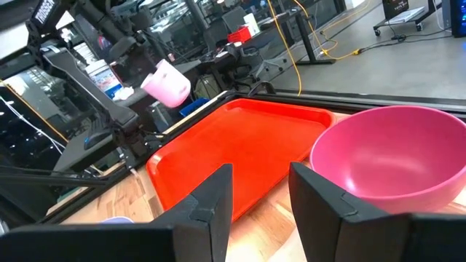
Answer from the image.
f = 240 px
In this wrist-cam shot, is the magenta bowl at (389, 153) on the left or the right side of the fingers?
right

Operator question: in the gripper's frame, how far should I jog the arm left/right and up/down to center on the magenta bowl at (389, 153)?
7.4 inches to the right and 3.1 inches down

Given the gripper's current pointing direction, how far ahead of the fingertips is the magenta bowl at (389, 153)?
~7.1 inches

